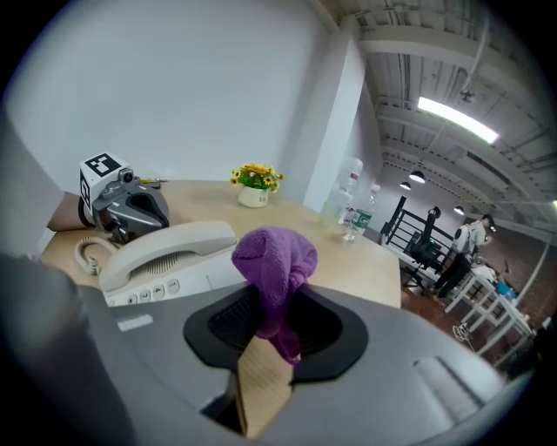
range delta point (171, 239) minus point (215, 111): -45.2 centimetres
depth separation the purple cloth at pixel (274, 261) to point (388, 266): 28.0 centimetres
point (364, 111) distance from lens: 177.7 centimetres
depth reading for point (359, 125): 185.5 centimetres
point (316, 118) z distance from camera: 95.6 centimetres
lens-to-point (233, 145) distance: 76.3 centimetres
